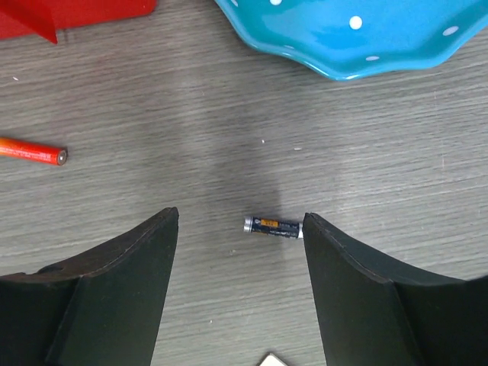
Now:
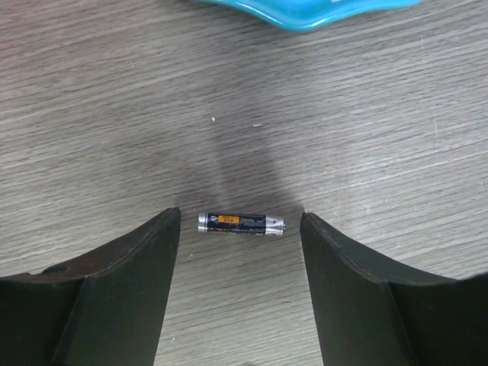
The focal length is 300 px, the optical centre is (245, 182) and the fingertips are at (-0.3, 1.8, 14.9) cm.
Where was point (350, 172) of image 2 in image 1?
[370, 193]
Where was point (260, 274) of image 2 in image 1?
[288, 272]
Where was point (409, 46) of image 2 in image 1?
[424, 95]
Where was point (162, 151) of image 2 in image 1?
[219, 163]
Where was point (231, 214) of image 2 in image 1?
[271, 219]
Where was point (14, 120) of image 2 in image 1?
[105, 129]
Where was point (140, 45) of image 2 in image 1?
[211, 79]
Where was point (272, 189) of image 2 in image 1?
[305, 202]
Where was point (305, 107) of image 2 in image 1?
[337, 137]
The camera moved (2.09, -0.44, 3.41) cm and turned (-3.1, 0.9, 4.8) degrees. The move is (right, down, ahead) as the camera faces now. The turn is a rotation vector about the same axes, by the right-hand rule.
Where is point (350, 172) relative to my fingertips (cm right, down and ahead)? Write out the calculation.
Match in image 1: (370, 193)
Lens distortion: small
With the camera's turn undone = (370, 193) rotated by (3.1, -0.9, -4.8) degrees = (364, 167)
Disparity in x = 364 − 350 = 14 px
Pixels from centre = 364 − 245 = 119 px
Depth = (focal length × move right − pixels from centre × move ahead) / disparity = (300 × 2.09 − 119 × 3.41) / 14 = (627 − 405.79) / 14 = 221.21 / 14 = 15.8 cm
Right of the camera = (x − centre x) × depth / focal length = (350 − 245) × 15.8 / 300 = 5.5 cm
Down from the camera = (y − centre y) × depth / focal length = (172 − 182) × 15.8 / 300 = -0.5 cm
From the fingertips = (right, down, depth) − fingertips = (5.5, -0.5, 15.8) − (-0.3, 1.8, 14.9) = (5.8, -2.3, 0.9) cm
Between the fingers? no
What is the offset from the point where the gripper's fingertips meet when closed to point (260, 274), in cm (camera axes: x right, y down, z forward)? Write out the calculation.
Match in image 1: (288, 272)
Lens distortion: small
With the camera's turn undone = (288, 272) rotated by (3.1, -0.9, -4.8) degrees = (289, 251)
Disparity in x = 289 − 260 = 29 px
Pixels from centre = 289 − 245 = 44 px
Depth = (focal length × move right − pixels from centre × move ahead) / disparity = (300 × 2.09 − 44 × 3.41) / 29 = (627 − 150.04) / 29 = 476.96 / 29 = 16.4 cm
Right of the camera = (x − centre x) × depth / focal length = (260 − 245) × 16.4 / 300 = 0.8 cm
Down from the camera = (y − centre y) × depth / focal length = (274 − 182) × 16.4 / 300 = 5.0 cm
From the fingertips = (right, down, depth) − fingertips = (0.8, 5.0, 16.4) − (-0.3, 1.8, 14.9) = (1.1, 3.2, 1.5) cm
Between the fingers? no
